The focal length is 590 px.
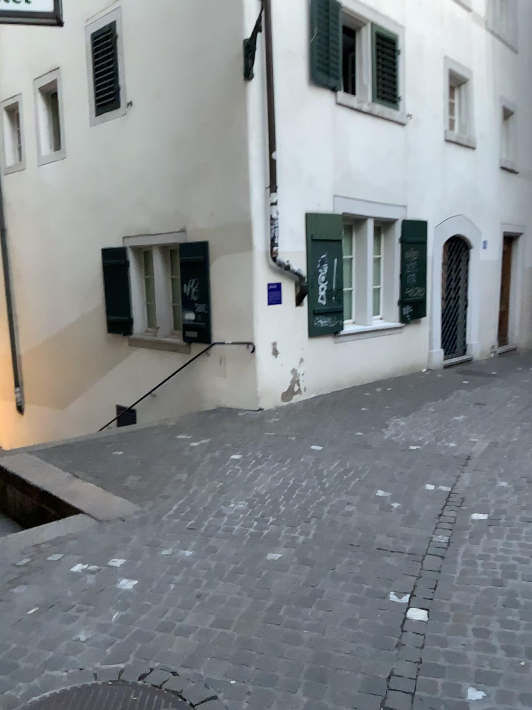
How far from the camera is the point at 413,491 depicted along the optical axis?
4.53 meters

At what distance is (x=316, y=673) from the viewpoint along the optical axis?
7.62 ft

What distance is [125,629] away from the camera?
8.57 feet

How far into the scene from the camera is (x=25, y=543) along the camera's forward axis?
3.73m

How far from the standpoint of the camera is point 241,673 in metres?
2.31

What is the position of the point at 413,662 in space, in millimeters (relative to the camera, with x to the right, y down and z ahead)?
(601, 1281, 2400)

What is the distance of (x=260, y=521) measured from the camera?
3.94 meters

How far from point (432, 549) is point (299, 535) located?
2.64 feet

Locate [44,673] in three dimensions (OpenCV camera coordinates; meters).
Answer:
(-0.84, 1.25, 2.26)

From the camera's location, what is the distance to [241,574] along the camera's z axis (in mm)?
3182

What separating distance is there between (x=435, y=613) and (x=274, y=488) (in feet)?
6.38

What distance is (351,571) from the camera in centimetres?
323

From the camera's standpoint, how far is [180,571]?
3221mm

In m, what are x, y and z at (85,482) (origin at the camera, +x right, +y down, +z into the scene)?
(-1.47, 1.11, 4.85)
